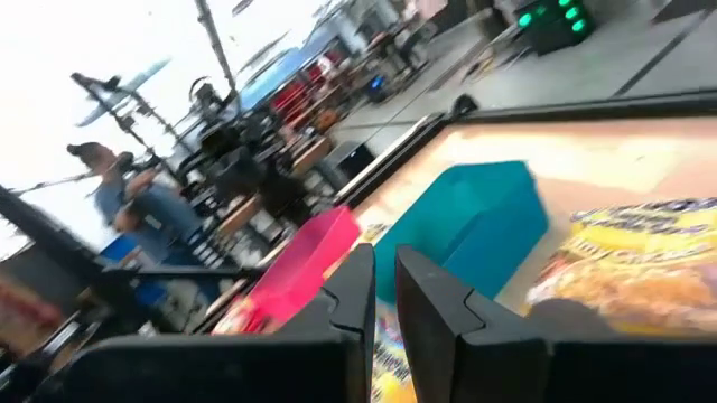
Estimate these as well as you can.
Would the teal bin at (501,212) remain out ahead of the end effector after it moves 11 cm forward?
Yes.
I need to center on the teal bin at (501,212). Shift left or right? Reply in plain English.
Relative to the end effector, the teal bin at (501,212) falls on the right.
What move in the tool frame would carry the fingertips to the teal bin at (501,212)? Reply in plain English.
Using the gripper's own axes, the move from the fingertips to the teal bin at (501,212) is 11.5 cm to the right, 6.5 cm down and 20.2 cm forward.
